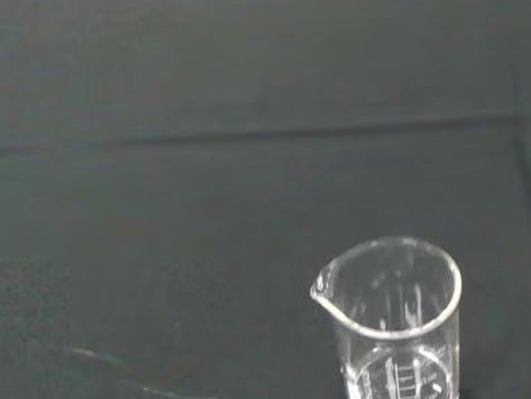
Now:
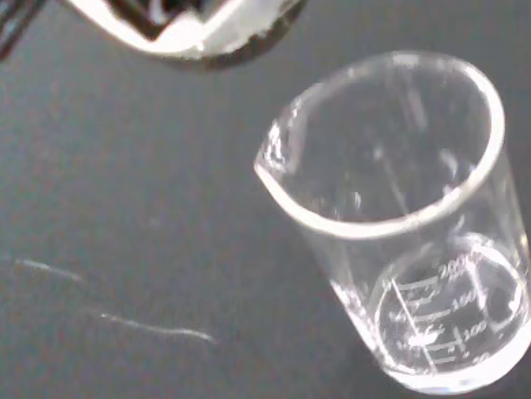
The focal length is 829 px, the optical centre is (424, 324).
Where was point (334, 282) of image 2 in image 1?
[347, 365]
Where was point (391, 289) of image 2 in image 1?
[386, 370]
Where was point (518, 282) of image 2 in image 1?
[447, 374]
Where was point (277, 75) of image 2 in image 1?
[260, 227]
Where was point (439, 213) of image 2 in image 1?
[423, 330]
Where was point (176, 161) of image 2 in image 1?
[189, 282]
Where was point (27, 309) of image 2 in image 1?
[81, 382]
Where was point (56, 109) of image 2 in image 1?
[81, 236]
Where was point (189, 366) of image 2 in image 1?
out of view
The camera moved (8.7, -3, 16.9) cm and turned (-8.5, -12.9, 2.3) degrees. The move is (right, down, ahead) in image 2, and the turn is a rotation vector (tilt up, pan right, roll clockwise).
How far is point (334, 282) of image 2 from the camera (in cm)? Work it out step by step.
Same point in image 1: (347, 365)
Lens distortion: small
With the camera's turn undone = (347, 365) rotated by (8.5, 12.9, -2.3) degrees = (534, 240)
Disparity in x = 534 − 334 = 200 px
Pixels from centre = 534 − 424 = 110 px
Depth = (focal length × move right − pixels from centre × move ahead) ÷ disparity = (829 × 8.7 − 110 × 16.9) ÷ 200 = (7212.3 − 1859) ÷ 200 = 5353.3 ÷ 200 = 26.8 cm
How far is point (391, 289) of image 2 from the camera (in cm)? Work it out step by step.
Same point in image 1: (386, 370)
Lens distortion: small
With the camera's turn undone = (386, 370) rotated by (8.5, 12.9, -2.3) degrees = (574, 244)
Disparity in x = 574 − 391 = 183 px
Pixels from centre = 574 − 424 = 150 px
Depth = (focal length × move right − pixels from centre × move ahead) ÷ disparity = (829 × 8.7 − 150 × 16.9) ÷ 183 = (7212.3 − 2535) ÷ 183 = 4677.3 ÷ 183 = 25.6 cm
